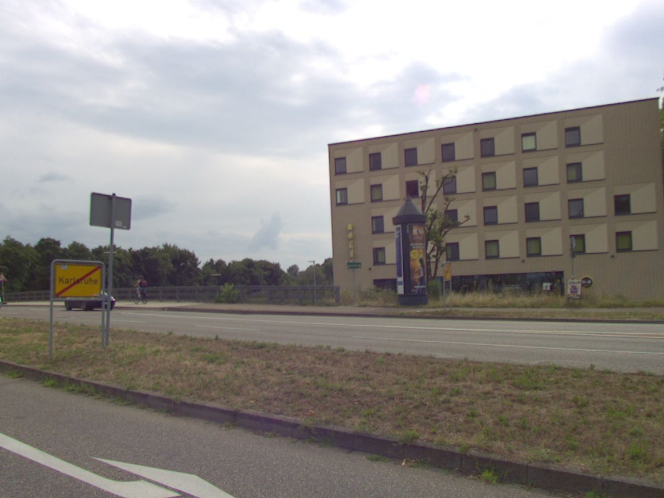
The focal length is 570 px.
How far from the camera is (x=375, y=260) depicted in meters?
51.5

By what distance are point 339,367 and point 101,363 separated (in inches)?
157

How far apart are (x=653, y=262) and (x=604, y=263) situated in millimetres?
3172

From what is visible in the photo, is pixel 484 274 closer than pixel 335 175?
Yes

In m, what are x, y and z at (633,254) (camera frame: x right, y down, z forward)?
(22.51, 0.49, 45.70)

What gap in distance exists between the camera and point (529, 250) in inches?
1888

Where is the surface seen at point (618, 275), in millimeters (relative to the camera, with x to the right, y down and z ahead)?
(21561, 2042, 45888)

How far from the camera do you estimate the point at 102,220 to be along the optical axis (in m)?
10.3

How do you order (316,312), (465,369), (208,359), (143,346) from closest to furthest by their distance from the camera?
(465,369), (208,359), (143,346), (316,312)

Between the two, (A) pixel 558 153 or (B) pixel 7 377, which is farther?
(A) pixel 558 153

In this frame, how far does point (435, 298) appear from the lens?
32778 millimetres

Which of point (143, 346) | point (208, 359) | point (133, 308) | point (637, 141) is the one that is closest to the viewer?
point (208, 359)

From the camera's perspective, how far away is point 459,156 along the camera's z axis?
49794 millimetres

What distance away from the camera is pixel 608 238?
152 feet

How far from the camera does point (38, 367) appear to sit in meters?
9.11

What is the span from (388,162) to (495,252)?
11.8 m

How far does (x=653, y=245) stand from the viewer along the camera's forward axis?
149 ft

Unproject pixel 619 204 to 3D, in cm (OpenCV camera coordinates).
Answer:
(2305, -341, 4921)

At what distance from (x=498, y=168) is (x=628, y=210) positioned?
1070 cm

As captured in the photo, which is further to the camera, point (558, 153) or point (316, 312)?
point (558, 153)

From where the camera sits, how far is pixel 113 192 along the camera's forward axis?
10268mm

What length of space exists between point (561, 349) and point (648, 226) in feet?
131

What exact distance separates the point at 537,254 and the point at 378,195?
13.9 metres
